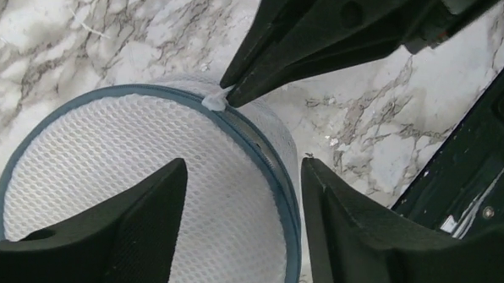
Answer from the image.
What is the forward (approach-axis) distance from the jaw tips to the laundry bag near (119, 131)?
1.1 inches
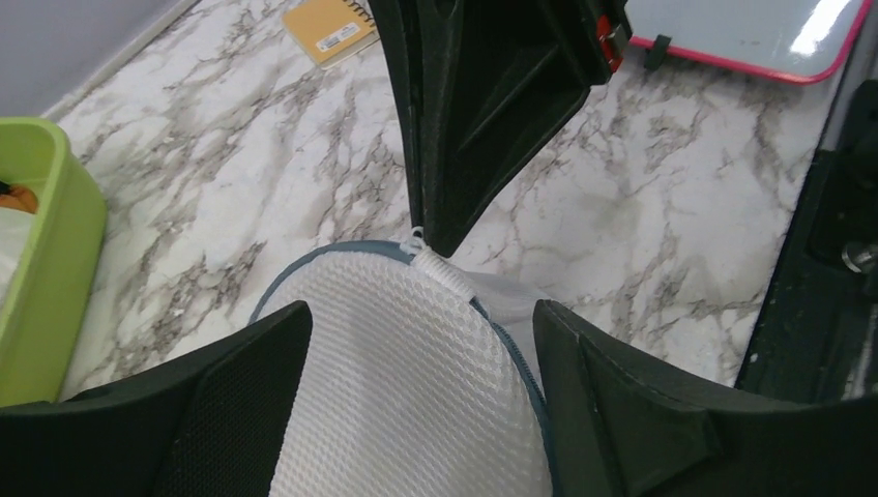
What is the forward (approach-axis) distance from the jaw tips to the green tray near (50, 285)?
4.7 inches
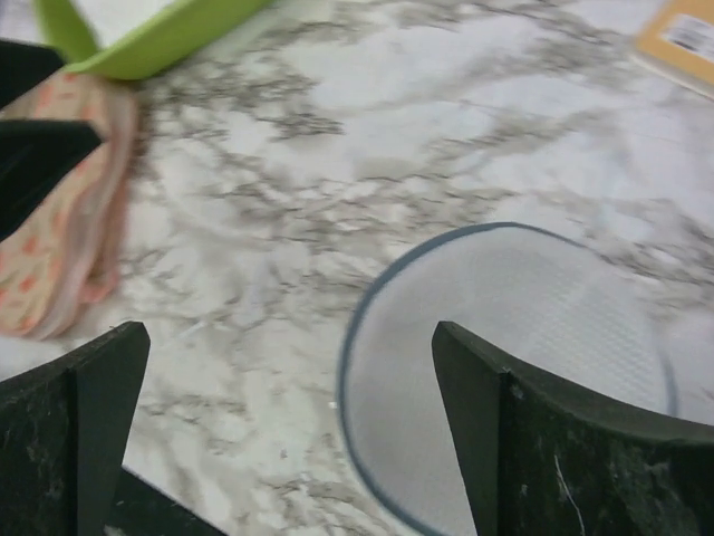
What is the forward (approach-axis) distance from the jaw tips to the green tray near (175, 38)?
14.9 inches
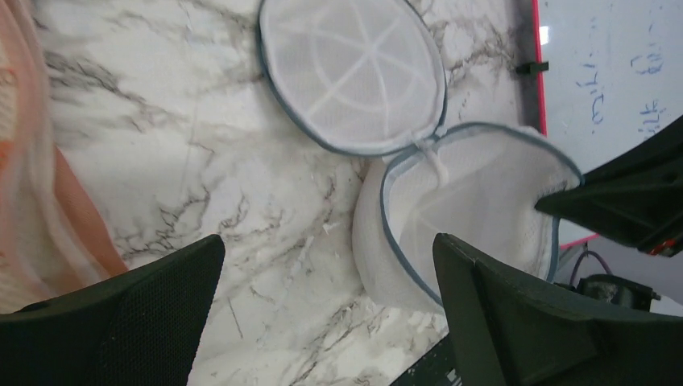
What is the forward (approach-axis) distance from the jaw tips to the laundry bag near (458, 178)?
4.4 inches
